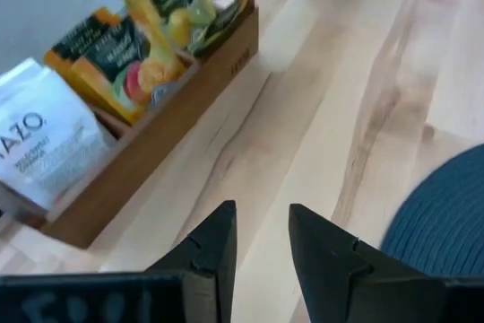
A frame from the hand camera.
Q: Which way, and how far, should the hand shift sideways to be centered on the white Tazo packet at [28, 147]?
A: left 14.0 cm
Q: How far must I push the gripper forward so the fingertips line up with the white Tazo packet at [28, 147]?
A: ~7.1 cm
